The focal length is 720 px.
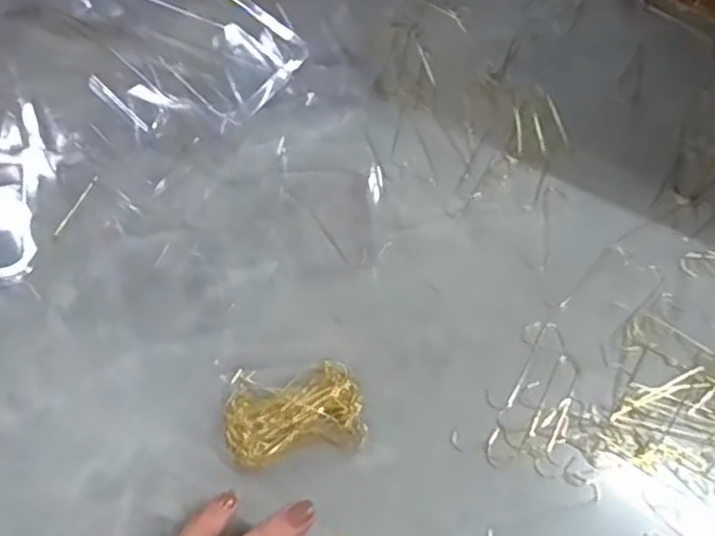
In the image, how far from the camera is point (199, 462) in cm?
35.5

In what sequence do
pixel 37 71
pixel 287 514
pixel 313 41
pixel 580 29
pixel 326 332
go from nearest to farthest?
pixel 287 514
pixel 326 332
pixel 37 71
pixel 313 41
pixel 580 29

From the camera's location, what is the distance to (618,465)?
391 millimetres

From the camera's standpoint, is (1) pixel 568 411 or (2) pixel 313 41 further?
(2) pixel 313 41

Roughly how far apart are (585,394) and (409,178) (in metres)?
0.162

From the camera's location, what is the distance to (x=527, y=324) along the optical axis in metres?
0.419

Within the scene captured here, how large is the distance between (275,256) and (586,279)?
0.601 ft

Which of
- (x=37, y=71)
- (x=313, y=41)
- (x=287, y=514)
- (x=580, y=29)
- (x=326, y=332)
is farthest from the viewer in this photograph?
(x=580, y=29)

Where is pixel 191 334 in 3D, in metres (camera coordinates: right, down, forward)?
(-0.091, 0.036, 0.386)

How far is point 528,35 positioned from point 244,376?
0.332 meters

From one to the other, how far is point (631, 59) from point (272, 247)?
0.304 metres

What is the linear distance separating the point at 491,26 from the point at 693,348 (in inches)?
10.28

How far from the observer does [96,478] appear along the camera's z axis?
34.5 cm

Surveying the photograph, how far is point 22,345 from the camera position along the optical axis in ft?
1.225

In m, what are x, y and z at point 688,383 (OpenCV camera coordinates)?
(0.177, 0.063, 0.417)

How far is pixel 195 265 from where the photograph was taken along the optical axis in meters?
0.405

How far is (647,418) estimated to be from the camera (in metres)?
0.404

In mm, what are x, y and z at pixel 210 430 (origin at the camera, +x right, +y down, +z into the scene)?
(-76, 84, 363)

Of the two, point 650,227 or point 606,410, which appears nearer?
point 606,410

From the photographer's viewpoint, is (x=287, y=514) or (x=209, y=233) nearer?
(x=287, y=514)

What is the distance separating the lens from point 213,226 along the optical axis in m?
0.420

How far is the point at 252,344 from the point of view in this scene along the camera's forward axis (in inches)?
15.33

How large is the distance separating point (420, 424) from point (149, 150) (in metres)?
0.232
